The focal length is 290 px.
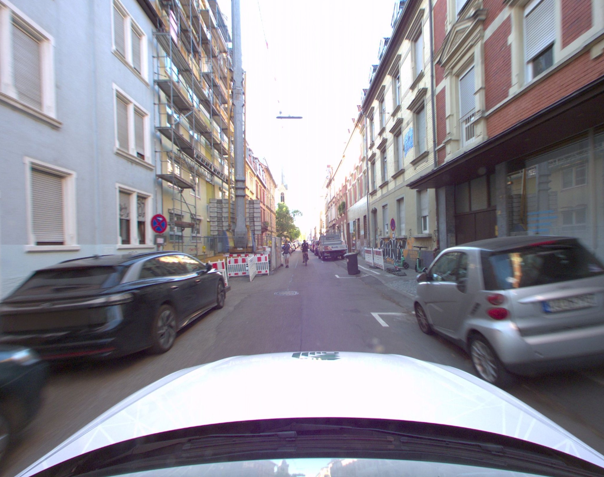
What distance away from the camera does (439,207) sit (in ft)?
36.7

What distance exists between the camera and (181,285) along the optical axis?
5.16 metres

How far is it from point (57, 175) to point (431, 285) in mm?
9871

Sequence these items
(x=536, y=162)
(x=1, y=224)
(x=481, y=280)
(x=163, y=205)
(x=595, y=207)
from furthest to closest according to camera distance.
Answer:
(x=163, y=205), (x=536, y=162), (x=1, y=224), (x=595, y=207), (x=481, y=280)

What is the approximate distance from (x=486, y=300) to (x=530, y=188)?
20.2ft

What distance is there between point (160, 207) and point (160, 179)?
3.99 feet

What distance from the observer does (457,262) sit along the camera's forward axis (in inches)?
147

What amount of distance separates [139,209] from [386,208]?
1418 centimetres

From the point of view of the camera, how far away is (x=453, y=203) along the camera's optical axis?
35.1 feet

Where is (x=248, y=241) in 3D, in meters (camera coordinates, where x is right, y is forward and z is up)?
(-3.13, 17.18, -0.16)

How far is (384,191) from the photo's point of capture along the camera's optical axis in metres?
18.9

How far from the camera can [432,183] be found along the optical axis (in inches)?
399

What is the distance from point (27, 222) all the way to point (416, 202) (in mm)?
13704

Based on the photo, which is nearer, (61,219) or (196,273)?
(196,273)

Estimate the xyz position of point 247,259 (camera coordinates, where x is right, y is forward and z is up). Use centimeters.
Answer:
(-275, 1466, -104)

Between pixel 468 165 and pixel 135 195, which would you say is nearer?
pixel 468 165

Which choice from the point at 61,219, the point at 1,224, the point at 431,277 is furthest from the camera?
the point at 61,219

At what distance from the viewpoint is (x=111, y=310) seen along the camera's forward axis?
365cm

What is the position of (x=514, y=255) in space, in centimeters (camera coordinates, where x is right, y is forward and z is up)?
(233, 305, -18)

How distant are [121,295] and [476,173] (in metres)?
9.66

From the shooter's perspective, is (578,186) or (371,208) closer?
(578,186)

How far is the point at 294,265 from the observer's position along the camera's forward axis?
65.4ft

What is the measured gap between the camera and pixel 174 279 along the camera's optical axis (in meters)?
5.05
